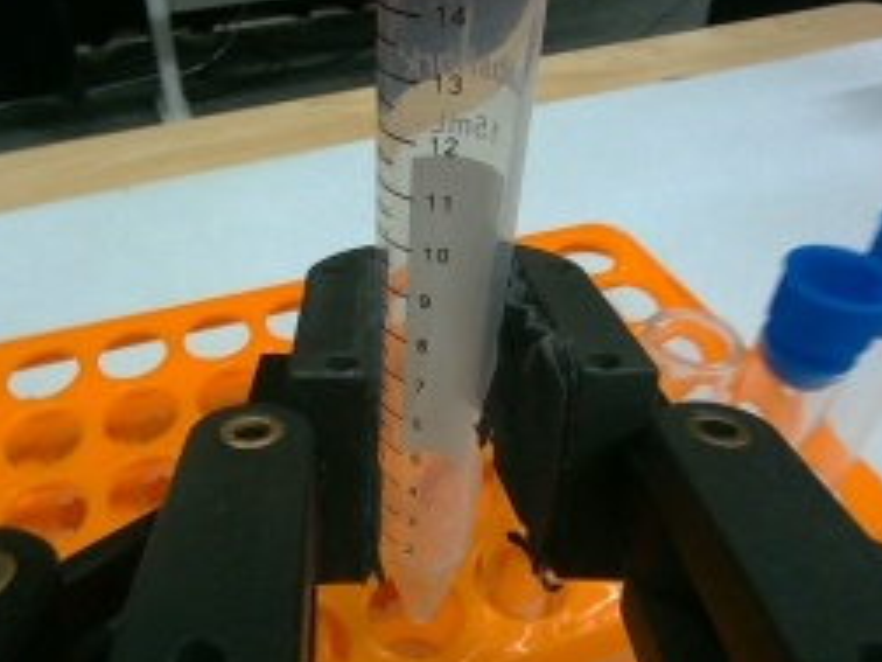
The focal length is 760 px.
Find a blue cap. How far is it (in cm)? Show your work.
Position in the image: (838, 295)
Edge pixels: (808, 387), (852, 254)
Span in the image = sqrt((852 - 808)^2 + (387 - 254)^2) = 140 px
True span ≈ 2.2 cm
Distance = focal length * true span / span in the image = 760 * 2.2 / 140 = 11.9 cm
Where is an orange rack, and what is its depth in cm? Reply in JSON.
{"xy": [26, 432], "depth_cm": 18.3}
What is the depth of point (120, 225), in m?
0.33
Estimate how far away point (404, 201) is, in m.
0.08
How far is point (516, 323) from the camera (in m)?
0.09
